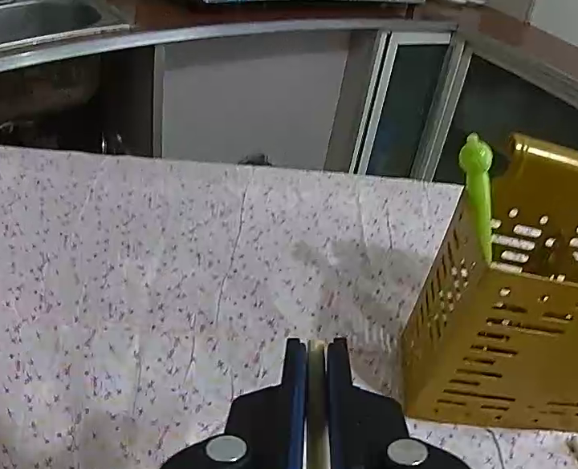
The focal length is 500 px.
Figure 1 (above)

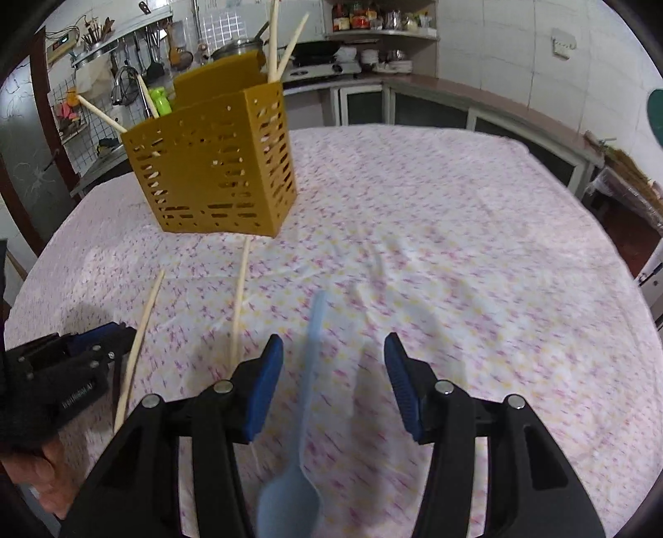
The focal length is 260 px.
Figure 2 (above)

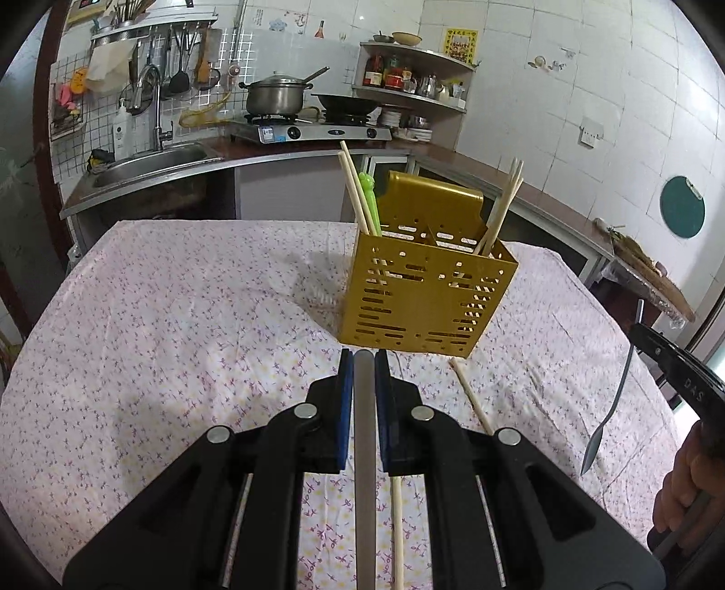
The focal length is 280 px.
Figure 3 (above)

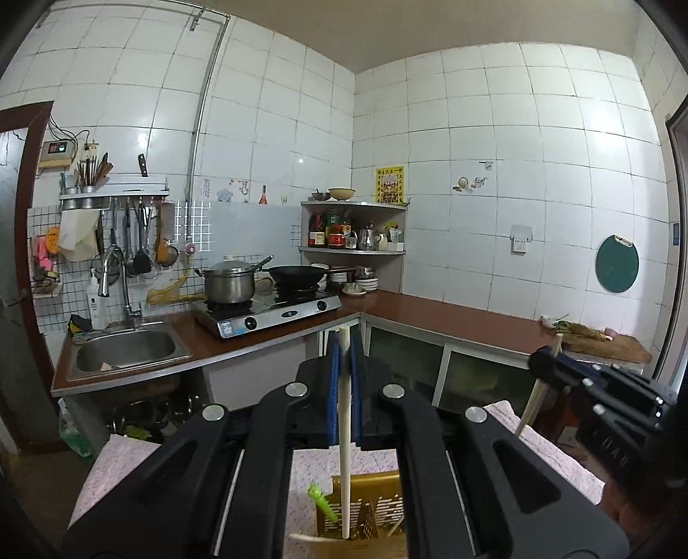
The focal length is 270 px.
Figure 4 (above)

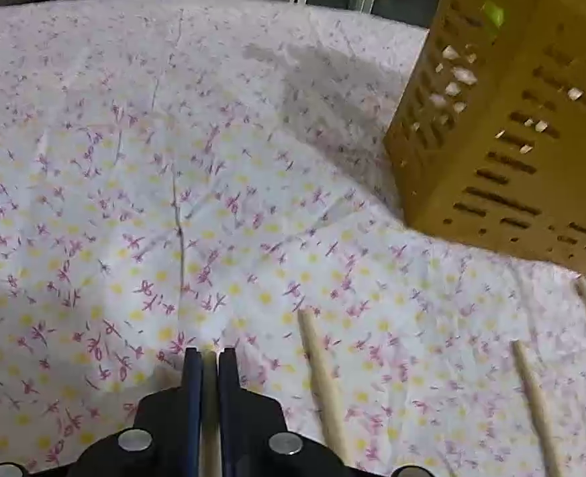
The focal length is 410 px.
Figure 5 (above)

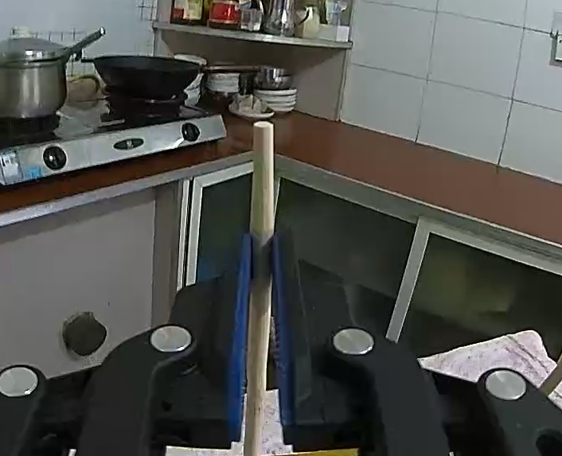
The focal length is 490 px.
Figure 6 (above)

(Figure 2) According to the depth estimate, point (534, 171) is 301 mm from the camera.
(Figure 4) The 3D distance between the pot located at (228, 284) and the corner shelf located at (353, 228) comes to 1166 mm.
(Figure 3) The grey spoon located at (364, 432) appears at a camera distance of 102 mm.
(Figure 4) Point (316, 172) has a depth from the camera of 1893 mm.
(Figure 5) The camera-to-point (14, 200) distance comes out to 147 mm.
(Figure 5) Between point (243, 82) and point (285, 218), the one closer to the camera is point (285, 218).
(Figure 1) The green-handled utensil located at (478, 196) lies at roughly 266 mm from the camera.
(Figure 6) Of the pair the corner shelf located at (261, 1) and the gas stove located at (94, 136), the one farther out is the corner shelf.
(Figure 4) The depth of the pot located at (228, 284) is 1076 mm.
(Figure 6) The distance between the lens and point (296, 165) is 1425 mm.
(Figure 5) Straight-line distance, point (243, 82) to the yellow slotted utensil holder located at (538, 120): 163 mm.
